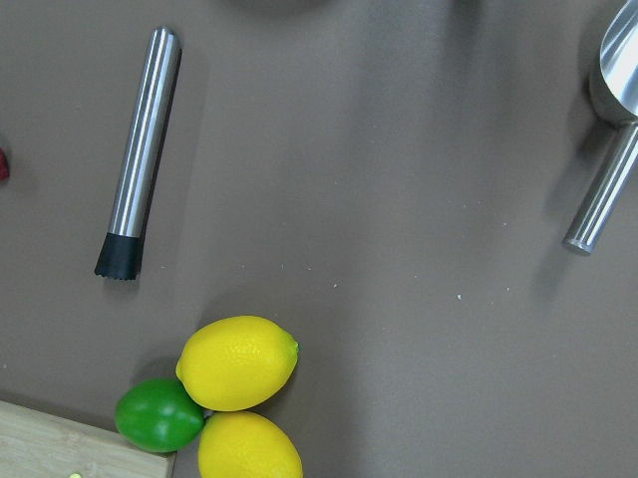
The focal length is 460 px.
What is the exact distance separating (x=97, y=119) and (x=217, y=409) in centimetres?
26.1

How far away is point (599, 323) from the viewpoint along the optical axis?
0.348 meters

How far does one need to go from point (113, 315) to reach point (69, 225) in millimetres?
86

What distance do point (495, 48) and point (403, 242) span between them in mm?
167

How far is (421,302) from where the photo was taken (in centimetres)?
36.2

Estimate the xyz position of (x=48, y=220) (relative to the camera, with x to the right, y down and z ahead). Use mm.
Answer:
(-235, -15, 398)

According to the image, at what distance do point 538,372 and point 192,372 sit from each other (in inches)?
10.18

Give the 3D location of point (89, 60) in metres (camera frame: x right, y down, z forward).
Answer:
(-0.198, -0.153, 0.395)

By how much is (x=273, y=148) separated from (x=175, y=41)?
0.386 ft

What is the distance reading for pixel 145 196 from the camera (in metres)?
0.375

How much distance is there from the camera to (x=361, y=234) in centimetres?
36.8

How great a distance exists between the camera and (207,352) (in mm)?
324

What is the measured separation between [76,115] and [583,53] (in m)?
0.415

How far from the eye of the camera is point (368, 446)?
0.366 meters

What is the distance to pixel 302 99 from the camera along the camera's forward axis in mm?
375

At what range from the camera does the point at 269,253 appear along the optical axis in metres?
0.376

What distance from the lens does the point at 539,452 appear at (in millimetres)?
352

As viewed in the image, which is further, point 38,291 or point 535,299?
point 38,291

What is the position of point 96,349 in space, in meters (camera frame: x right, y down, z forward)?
(-0.191, 0.095, 0.392)

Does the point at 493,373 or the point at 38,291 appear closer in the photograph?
the point at 493,373
